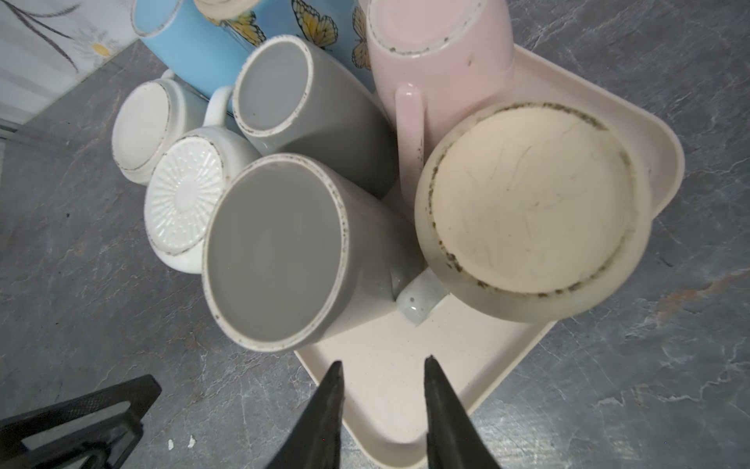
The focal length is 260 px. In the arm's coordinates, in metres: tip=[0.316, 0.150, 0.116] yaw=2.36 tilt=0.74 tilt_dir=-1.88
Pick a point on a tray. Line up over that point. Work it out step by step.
Tray: at (467, 349)
Where the gripper would land: (436, 331)
Error right in the picture: about 0.020 m
Error up in the picture: about -0.011 m
Picture right, in the arm's axes = (cos(yaw), sin(yaw)) = (cos(2.36), sin(2.36)) = (-0.710, 0.704)
Picture up, in the arm's axes = (-sin(yaw), cos(yaw)) = (-0.704, -0.710)
Move = error right * picture right + error up * picture up = 0.020 * (-0.710, 0.704) + (-0.011) * (-0.704, -0.710) = (-0.006, 0.022) m
Target = tip + move = (0.316, 0.150) + (-0.006, 0.022) = (0.310, 0.172) m
Length of the move = sqrt((-0.006)^2 + 0.022^2) = 0.023 m
Already lined up (within 0.02 m)? 0.023 >= 0.02, so no
